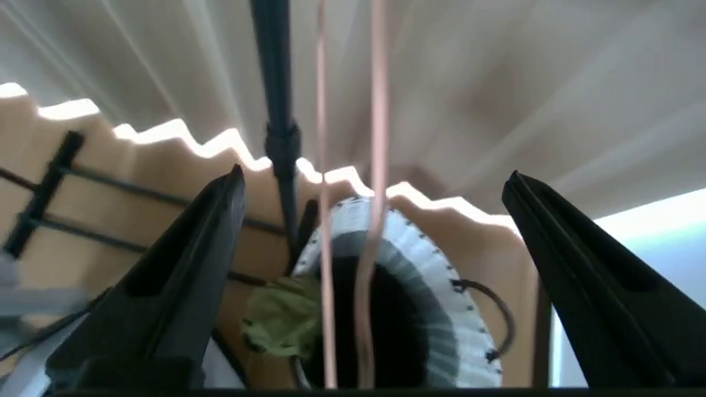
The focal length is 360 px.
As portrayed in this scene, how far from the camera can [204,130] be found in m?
0.998

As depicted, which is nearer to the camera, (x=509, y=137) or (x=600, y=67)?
(x=600, y=67)

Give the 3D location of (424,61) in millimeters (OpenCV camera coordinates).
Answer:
(123, -238, 616)

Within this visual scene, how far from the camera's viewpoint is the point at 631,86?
562 mm

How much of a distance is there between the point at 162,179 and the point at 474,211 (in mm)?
925

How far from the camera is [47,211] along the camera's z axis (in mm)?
933

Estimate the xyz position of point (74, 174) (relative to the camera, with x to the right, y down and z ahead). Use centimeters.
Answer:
(-76.2, -6.7, 96.3)

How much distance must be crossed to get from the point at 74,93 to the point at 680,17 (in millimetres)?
1230

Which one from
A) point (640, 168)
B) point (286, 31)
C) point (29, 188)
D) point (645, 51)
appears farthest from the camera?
point (29, 188)

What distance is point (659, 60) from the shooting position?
50.8 cm

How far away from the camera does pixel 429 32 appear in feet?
1.808

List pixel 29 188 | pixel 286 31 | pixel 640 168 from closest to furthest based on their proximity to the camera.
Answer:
pixel 286 31, pixel 640 168, pixel 29 188

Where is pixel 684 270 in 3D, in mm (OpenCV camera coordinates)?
(678, 146, 725)

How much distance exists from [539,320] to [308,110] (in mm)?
897

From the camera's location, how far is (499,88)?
65.4 centimetres

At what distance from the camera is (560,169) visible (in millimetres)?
821

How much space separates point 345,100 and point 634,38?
492 millimetres

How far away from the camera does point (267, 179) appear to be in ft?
3.468

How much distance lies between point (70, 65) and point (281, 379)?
2.949 feet

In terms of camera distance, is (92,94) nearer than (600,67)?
No

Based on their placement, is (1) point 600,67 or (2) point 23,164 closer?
(1) point 600,67

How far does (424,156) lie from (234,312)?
65.5 cm

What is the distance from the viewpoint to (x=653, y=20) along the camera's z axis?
465 millimetres
